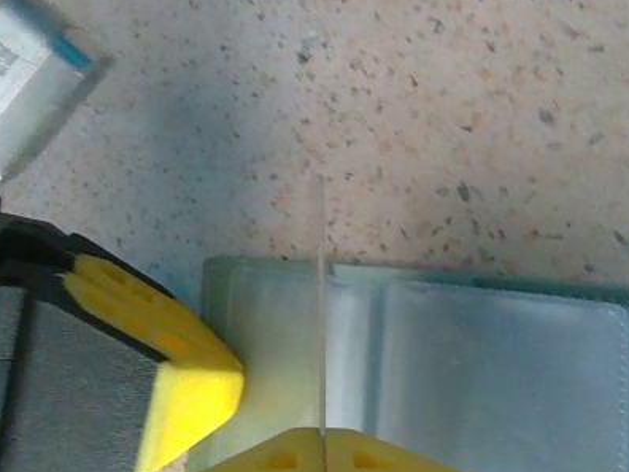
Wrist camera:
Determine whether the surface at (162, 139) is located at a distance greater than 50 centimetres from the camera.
No.
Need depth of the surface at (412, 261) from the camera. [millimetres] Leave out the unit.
165
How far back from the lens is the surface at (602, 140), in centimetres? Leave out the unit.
13
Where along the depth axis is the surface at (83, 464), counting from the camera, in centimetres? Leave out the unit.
16
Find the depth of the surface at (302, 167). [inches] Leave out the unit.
8
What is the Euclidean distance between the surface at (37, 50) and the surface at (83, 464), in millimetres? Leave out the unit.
103
